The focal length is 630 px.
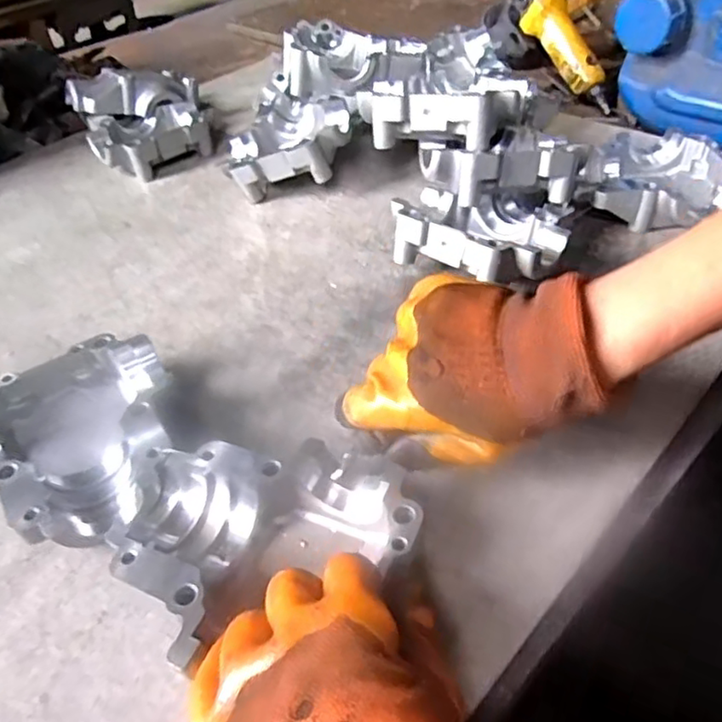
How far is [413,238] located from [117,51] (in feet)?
2.386

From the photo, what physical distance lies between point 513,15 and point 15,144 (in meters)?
0.669

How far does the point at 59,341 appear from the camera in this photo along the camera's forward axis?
0.511 m

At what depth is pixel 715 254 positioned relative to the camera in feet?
0.942

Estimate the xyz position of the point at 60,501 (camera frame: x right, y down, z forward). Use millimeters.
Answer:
(-173, 80, 361)

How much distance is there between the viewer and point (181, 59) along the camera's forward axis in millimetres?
1028

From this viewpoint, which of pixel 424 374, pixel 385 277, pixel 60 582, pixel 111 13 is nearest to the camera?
pixel 424 374

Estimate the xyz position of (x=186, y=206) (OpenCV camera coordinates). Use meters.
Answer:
(-0.185, -0.164, 0.667)

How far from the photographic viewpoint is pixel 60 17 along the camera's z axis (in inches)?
73.97

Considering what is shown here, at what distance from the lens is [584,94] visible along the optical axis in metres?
0.803

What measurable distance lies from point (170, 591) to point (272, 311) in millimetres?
270

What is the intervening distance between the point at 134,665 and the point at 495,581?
0.633ft

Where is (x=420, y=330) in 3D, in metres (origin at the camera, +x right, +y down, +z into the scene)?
(0.031, -0.016, 0.329)

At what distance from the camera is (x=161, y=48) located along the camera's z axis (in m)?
1.040

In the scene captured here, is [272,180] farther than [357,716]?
Yes

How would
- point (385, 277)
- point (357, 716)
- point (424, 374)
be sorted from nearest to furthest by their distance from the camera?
1. point (357, 716)
2. point (424, 374)
3. point (385, 277)

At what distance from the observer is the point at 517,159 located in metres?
0.510

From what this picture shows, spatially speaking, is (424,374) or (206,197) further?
(206,197)

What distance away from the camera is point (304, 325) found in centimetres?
50.7

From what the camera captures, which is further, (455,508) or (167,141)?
(167,141)

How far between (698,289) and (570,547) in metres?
0.157

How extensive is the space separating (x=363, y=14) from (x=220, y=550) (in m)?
1.074

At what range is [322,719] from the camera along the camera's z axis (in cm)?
23.0
